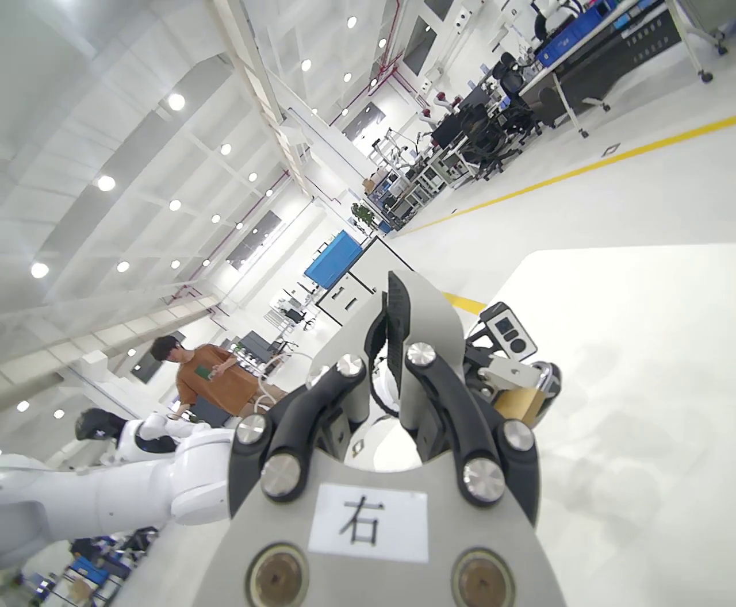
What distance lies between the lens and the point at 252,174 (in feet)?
18.296

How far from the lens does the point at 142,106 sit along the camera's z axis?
2820mm

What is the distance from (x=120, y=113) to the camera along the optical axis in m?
2.666

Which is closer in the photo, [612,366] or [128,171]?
[612,366]

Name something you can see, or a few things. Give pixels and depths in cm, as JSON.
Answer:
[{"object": "lock", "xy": [518, 404], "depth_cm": 18.7}]

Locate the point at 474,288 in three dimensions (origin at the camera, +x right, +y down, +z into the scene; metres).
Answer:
(0.847, 0.000, 2.320)

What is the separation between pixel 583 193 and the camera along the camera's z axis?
77.10 inches

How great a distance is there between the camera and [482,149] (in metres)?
4.117

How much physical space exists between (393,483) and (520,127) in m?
5.192

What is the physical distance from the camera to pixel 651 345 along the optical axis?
0.302 m

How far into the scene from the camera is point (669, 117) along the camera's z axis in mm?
1701

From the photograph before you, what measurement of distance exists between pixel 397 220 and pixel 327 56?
10.679 ft

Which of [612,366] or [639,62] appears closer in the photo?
[612,366]

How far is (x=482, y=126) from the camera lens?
13.219 ft

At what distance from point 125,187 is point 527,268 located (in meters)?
4.543

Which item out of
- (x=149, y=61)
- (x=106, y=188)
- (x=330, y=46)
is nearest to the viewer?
(x=149, y=61)

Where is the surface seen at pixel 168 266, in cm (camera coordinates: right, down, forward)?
(-404.6, -41.4, 526.1)

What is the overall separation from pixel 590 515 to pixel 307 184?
6.820 meters
